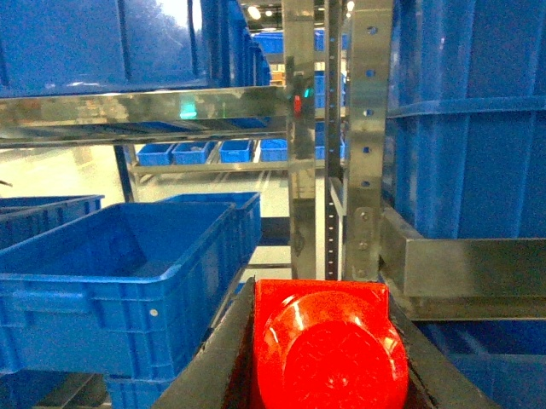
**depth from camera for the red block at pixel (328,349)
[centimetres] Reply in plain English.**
The z-distance from the camera to the red block at pixel (328,349) is 6.5 cm.

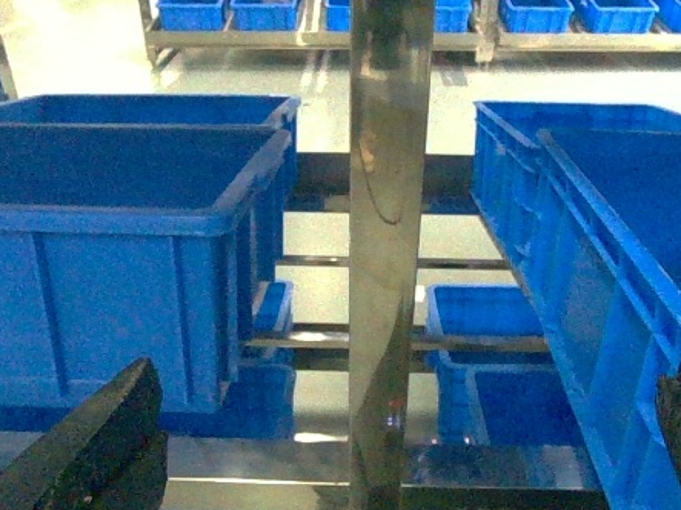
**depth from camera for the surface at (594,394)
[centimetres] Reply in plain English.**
The z-distance from the camera to the surface at (594,394) is 44.7 cm.

